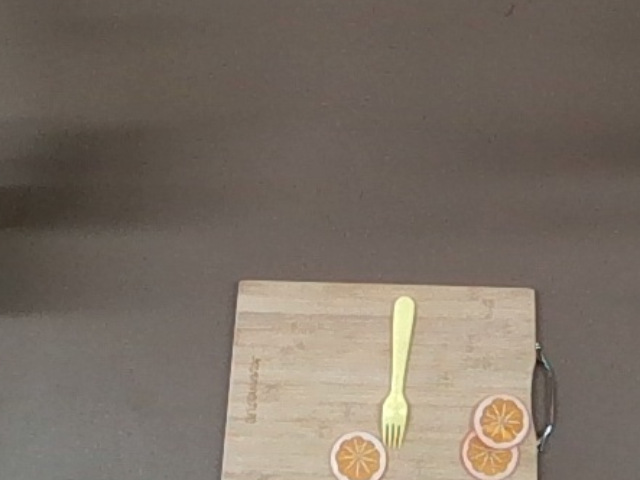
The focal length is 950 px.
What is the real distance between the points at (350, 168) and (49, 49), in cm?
41.0
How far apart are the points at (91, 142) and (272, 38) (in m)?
0.251
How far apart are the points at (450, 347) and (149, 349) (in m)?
0.333
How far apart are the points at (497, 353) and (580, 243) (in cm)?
16.2
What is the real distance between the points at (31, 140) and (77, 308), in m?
0.217
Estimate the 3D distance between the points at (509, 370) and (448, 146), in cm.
26.9
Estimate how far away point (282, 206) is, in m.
1.115
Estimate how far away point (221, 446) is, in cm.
101.2
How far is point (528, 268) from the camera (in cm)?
108.0
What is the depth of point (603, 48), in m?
1.174
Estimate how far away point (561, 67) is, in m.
1.169
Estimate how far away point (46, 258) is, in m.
1.096
